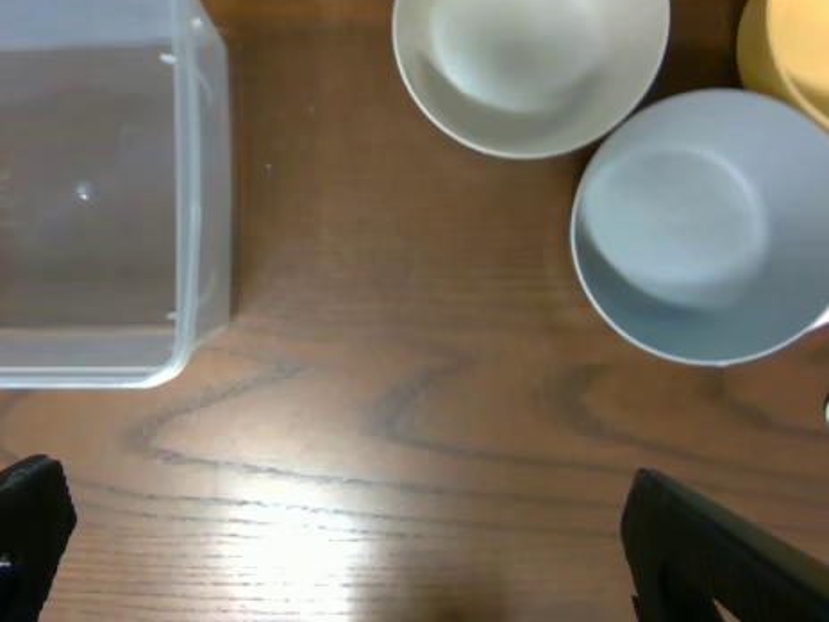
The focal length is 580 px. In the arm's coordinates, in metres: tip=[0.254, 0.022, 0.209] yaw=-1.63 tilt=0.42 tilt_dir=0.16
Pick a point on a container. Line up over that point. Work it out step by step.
Container: pixel (4, 165)
Going straight down, the gripper lands at: (379, 353)
Gap right in the picture ~ -0.216 m
Gap up in the picture ~ 0.104 m
Picture right, in the arm's axes = (cos(yaw), sin(yaw)) = (cos(-1.63), sin(-1.63)) = (-0.059, -0.998)
Picture up, in the arm's axes = (-sin(yaw), cos(yaw)) = (0.998, -0.059)
Move = gap right * picture right + gap up * picture up = -0.216 * (-0.059, -0.998) + 0.104 * (0.998, -0.059) = (0.117, 0.209) m
Goal = tip + move = (0.254, 0.022) + (0.117, 0.209) = (0.371, 0.231) m
Distance to move = sqrt(0.117**2 + 0.209**2) = 0.240 m
Lined up before moving (within 0.02 m)? 0.240 >= 0.02, so no
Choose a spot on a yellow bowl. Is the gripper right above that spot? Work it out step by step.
Yellow bowl: pixel (826, 43)
Going straight down, the gripper lands at: (379, 353)
Gap right in the picture ~ 0.218 m
Gap up in the picture ~ 0.156 m
Picture right, in the arm's axes = (cos(yaw), sin(yaw)) = (cos(-1.63), sin(-1.63)) = (-0.059, -0.998)
Picture up, in the arm's axes = (-sin(yaw), cos(yaw)) = (0.998, -0.059)
Move = gap right * picture right + gap up * picture up = 0.218 * (-0.059, -0.998) + 0.156 * (0.998, -0.059) = (0.143, -0.227) m
Goal = tip + move = (0.254, 0.022) + (0.143, -0.227) = (0.397, -0.205) m
Distance to move = sqrt(0.143**2 + (-0.227)**2) = 0.268 m
Lined up (within 0.02 m)? 0.268 >= 0.02, so no
